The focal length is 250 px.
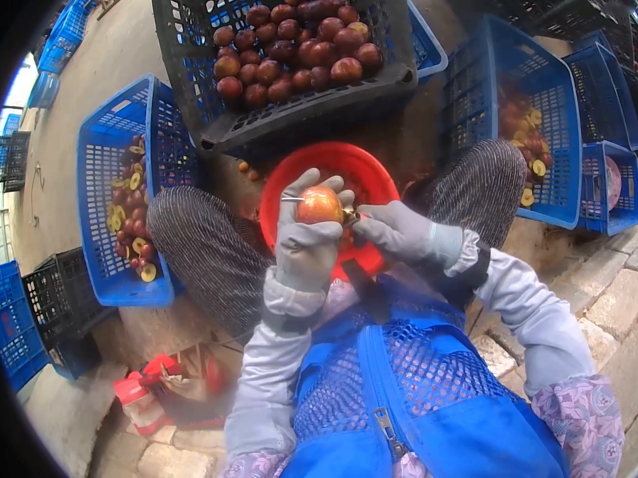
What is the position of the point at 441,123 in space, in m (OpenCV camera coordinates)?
(0.380, -0.374, 0.643)

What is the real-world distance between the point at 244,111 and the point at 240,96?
0.114 feet

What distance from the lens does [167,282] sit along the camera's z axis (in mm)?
453

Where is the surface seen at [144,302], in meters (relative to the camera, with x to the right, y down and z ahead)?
(-0.446, 0.156, 0.485)

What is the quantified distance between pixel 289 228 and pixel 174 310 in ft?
2.71

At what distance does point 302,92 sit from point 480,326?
2.834 feet

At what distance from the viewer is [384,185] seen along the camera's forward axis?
1.577ft

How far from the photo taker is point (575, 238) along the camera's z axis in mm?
696

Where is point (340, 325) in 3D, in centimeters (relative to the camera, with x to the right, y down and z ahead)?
(2.8, 12.3, 33.2)

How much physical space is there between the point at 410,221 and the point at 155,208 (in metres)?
0.34

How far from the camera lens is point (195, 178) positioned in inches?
25.32

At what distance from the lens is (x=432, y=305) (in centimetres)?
33.8

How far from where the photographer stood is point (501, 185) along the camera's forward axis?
0.827 ft

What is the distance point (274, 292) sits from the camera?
10.14 inches

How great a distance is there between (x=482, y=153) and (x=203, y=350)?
3.333ft

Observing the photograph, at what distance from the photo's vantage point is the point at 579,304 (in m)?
0.41

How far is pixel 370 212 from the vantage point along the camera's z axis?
0.28 metres
